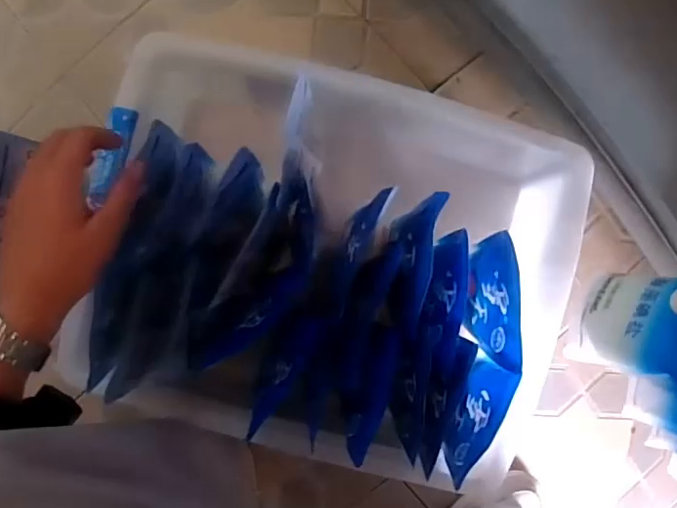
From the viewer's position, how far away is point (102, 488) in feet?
0.977

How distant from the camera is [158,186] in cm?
47.3

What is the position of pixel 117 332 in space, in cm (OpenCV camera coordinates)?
(-18.3, 6.4, 47.5)

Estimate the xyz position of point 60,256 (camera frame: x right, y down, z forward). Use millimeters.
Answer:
(-171, 0, 345)

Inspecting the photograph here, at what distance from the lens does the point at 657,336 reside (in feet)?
1.250

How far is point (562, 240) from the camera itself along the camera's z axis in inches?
20.41

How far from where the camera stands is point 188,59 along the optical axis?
521 millimetres

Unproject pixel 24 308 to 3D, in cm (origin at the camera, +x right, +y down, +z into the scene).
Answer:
(-19.4, 3.1, 33.7)

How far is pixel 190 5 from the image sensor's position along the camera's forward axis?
2.075ft

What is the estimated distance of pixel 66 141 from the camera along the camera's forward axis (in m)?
0.366

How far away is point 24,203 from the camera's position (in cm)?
35.3

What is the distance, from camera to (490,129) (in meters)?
0.547
